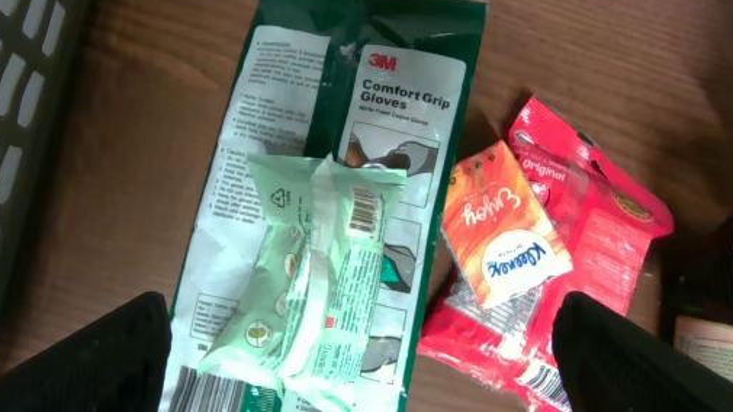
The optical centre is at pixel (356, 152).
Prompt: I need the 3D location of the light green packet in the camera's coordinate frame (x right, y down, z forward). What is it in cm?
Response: (-3.1, 8.9, 21.7)

